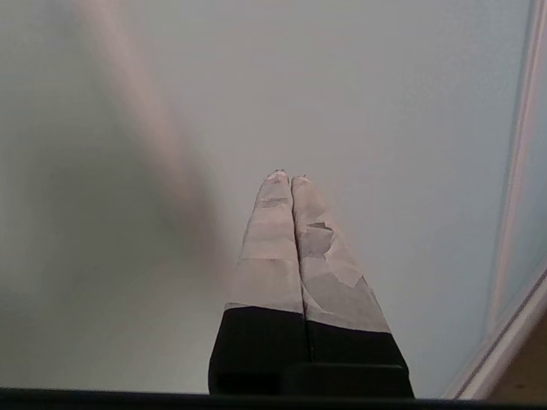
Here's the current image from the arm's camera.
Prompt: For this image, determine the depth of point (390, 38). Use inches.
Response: 15.0

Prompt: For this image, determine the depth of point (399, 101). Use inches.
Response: 17.1

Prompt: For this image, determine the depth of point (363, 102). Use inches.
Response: 15.7

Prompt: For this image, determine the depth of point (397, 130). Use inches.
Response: 17.6

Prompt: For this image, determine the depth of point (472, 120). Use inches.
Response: 21.2

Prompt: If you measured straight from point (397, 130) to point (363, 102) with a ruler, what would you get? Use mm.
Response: 74

